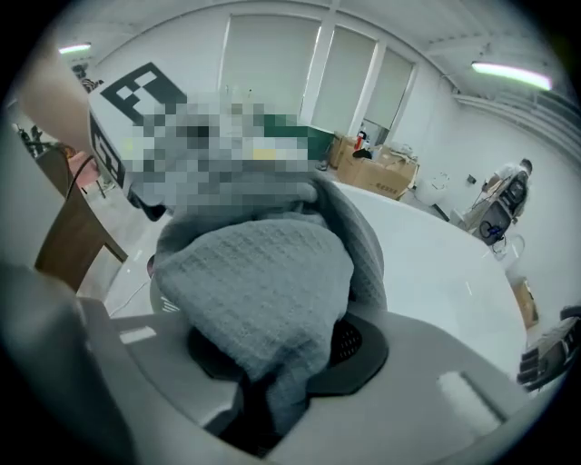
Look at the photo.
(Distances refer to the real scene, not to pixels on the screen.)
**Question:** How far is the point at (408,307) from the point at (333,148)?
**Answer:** Approximately 223.7 centimeters.

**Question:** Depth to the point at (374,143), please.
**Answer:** Estimated at 238.9 centimeters.

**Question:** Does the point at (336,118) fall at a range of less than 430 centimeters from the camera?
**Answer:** Yes

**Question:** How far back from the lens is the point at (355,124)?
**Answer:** 206.0 centimeters or so.

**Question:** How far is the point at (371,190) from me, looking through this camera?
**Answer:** Somewhere near 148.3 centimeters.

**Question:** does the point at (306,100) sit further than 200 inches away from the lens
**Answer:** No

